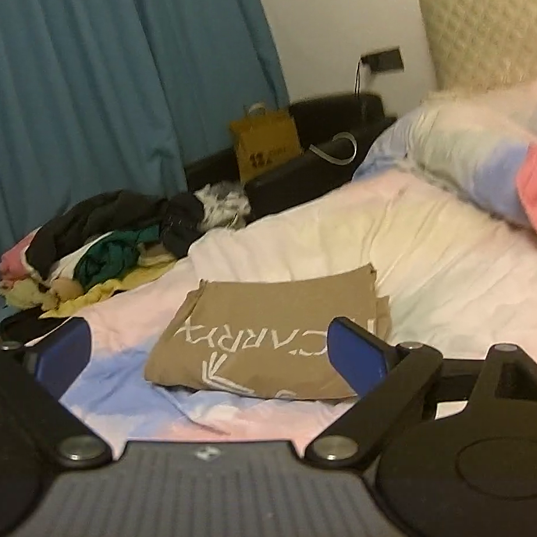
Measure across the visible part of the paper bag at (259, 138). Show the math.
Actual size ~ 26.2 cm
Edges: (235, 151), (294, 121)
Apparent size = sqrt((294 - 235)**2 + (151 - 121)**2) = 66 px
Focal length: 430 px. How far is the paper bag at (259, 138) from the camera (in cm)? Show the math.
Depth = focal length * actual size / apparent size = 430 * 26.2 / 66 = 170.7 cm
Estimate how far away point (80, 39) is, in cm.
156.2
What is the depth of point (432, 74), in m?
1.346
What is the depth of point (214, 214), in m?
1.441
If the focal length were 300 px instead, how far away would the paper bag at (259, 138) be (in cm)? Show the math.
Depth = focal length * actual size / apparent size = 300 * 26.2 / 66 = 119.1 cm
